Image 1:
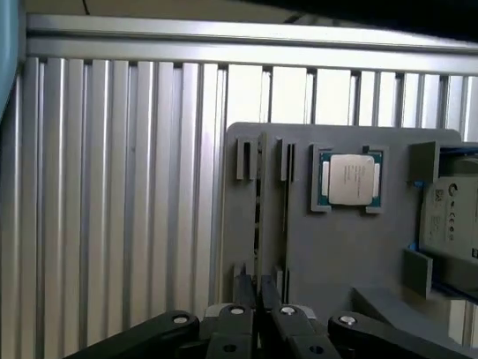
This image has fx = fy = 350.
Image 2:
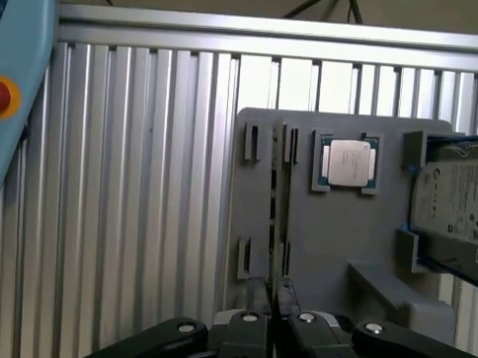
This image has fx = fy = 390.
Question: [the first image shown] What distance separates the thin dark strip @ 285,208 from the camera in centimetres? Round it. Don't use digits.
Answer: thirty centimetres

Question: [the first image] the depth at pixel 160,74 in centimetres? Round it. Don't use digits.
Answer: thirty-one centimetres

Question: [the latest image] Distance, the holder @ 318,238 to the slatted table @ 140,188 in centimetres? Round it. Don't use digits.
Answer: eighteen centimetres

